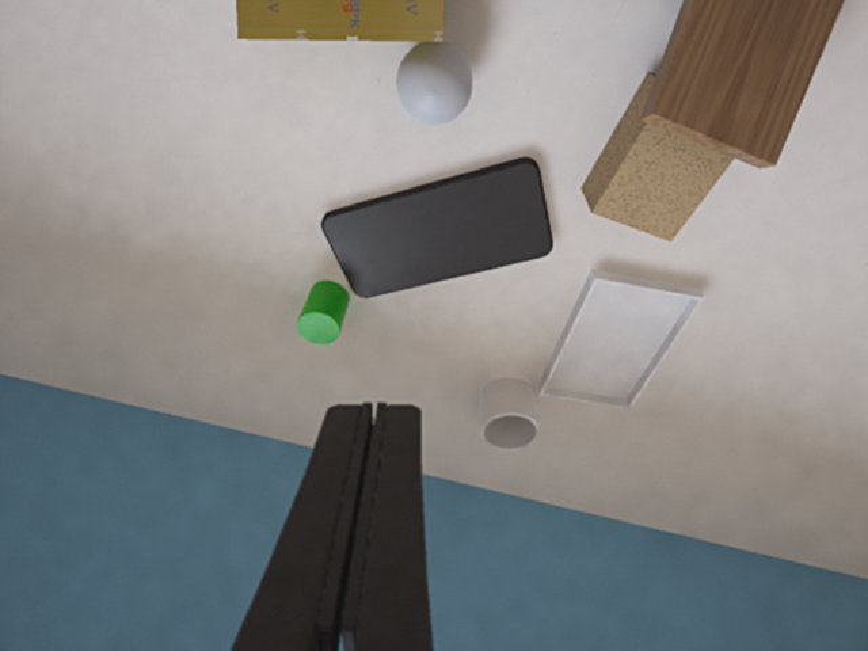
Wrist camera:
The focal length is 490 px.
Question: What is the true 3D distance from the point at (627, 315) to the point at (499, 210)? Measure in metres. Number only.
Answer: 0.13

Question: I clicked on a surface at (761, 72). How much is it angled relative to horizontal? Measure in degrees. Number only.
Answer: 30

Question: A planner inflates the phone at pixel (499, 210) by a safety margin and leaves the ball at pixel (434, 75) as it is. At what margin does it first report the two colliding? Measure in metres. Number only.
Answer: 0.04

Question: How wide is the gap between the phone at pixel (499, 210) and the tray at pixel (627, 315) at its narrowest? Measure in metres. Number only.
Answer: 0.04

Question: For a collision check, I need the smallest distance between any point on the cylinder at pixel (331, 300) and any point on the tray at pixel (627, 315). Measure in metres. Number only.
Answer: 0.17

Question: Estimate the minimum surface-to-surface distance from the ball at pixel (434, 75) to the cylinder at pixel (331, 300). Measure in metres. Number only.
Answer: 0.14

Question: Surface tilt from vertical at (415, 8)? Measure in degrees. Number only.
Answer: 61

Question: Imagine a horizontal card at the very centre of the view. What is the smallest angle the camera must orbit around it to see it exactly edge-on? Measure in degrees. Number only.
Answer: 50

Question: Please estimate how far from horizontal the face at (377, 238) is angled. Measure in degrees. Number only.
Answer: 0

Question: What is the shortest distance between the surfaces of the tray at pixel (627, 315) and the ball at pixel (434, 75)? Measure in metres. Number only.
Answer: 0.15

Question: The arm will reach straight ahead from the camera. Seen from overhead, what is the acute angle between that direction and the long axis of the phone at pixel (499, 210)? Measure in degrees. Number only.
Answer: 70

